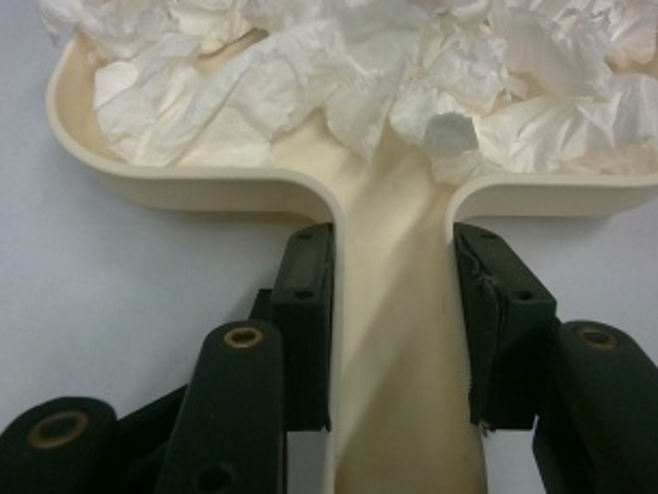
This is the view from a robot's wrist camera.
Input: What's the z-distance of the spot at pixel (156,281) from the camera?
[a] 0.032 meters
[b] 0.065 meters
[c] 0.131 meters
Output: [c]
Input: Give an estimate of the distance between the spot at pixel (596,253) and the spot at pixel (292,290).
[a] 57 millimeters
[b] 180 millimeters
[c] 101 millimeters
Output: [c]
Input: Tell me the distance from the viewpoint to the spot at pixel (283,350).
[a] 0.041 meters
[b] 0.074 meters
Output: [b]
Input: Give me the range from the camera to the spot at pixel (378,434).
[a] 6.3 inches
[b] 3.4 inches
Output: [b]
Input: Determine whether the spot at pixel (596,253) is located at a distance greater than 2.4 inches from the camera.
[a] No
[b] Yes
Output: [b]
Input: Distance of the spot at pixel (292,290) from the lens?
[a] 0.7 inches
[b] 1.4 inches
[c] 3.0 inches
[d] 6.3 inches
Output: [c]
